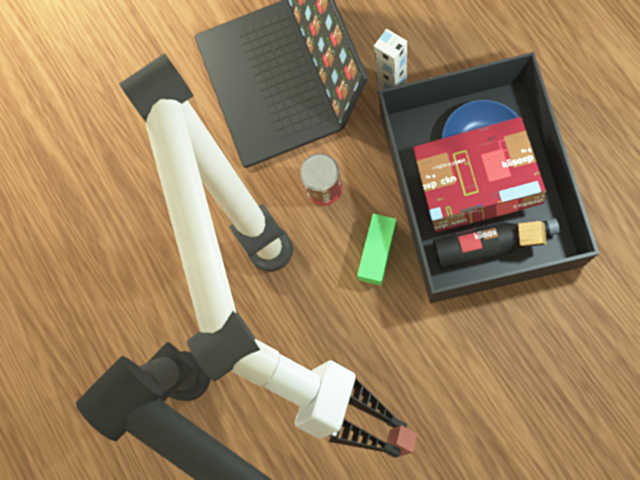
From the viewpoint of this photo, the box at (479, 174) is 1.4 meters away.
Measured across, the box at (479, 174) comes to 0.2 meters.
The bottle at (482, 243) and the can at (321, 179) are 0.3 meters apart.
